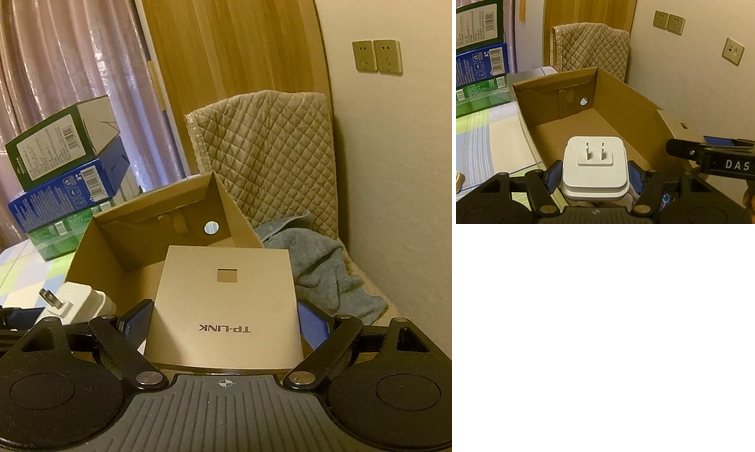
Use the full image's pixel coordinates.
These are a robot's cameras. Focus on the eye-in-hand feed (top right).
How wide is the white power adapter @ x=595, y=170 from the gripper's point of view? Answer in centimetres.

Around 5.5 centimetres.

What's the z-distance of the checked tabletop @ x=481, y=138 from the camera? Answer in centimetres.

Around 32.4 centimetres.

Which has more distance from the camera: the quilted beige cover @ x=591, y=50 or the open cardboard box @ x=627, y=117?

The quilted beige cover.

